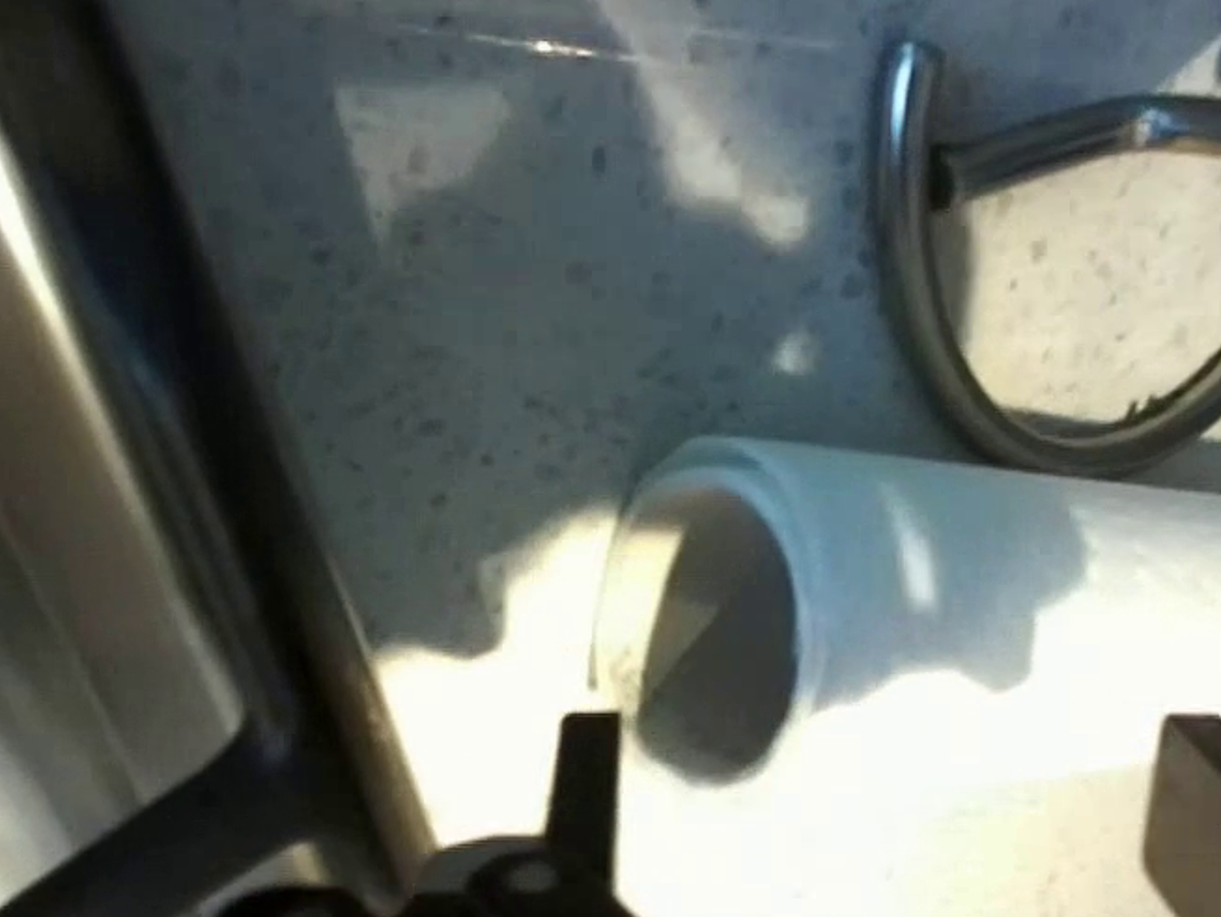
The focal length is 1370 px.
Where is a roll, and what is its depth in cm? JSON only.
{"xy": [898, 626], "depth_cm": 17.9}
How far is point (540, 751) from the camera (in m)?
0.21
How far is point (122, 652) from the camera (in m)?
0.15
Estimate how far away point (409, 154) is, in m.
0.17
